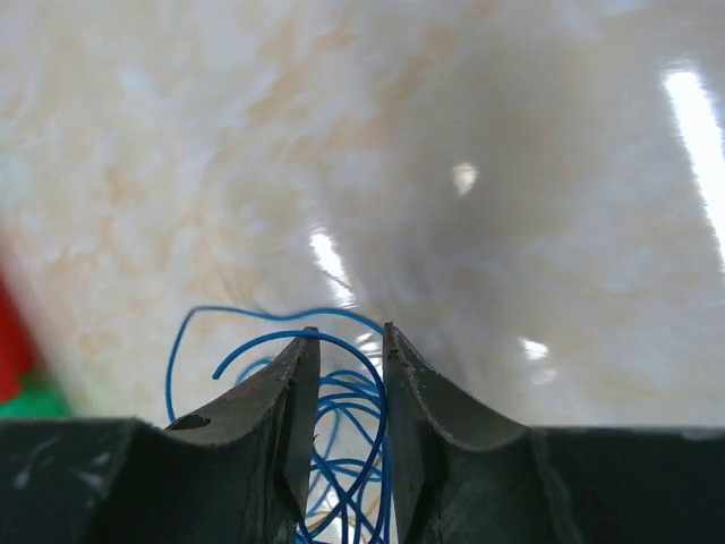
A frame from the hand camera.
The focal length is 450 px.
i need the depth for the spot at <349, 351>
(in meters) ~0.189 meters
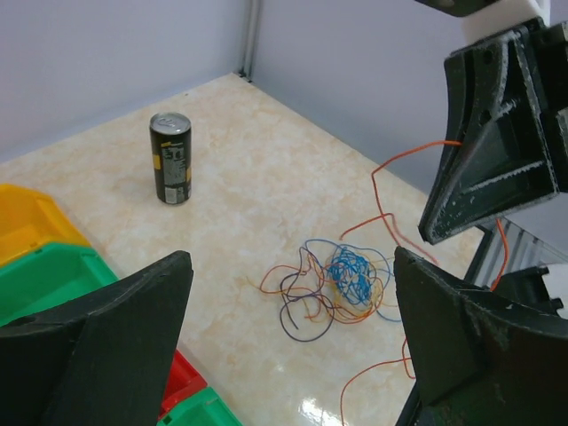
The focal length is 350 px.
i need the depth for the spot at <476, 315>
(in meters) ~0.081 meters
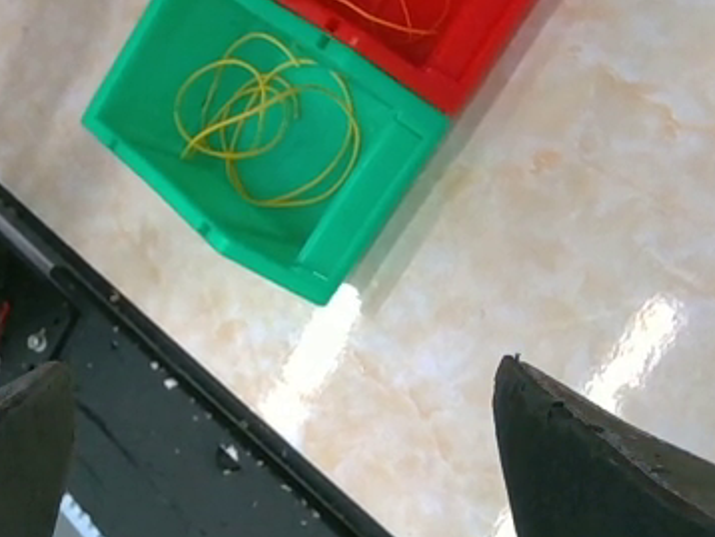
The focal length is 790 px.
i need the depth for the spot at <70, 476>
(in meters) ~0.521 meters
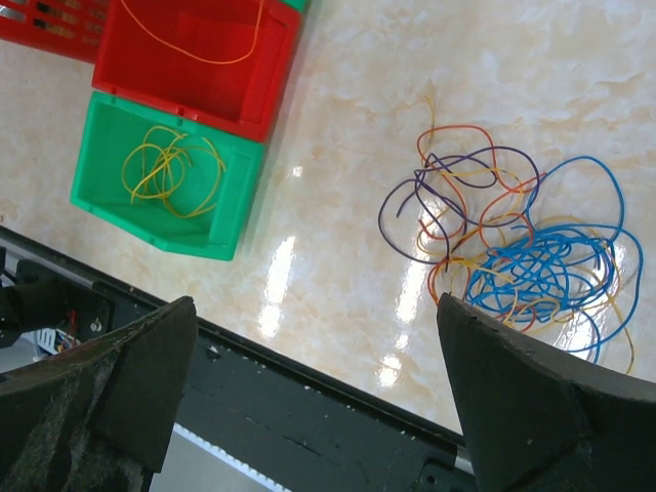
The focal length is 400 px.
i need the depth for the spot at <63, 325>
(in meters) ~0.539 meters
